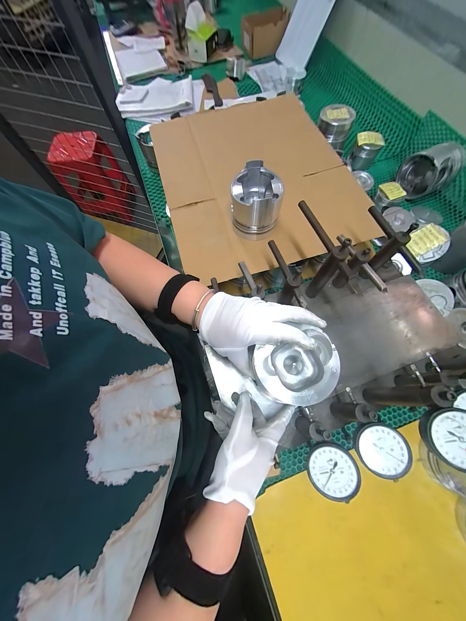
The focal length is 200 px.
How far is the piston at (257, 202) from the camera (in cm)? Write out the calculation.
Opposite edges: (257, 160), (257, 235)
Actual size ≈ 15.0 cm
Size in the image = 235 - 160 = 75 px
Depth = focal length × actual size / size in the image = 200 × 15.0 / 75 = 40.0 cm
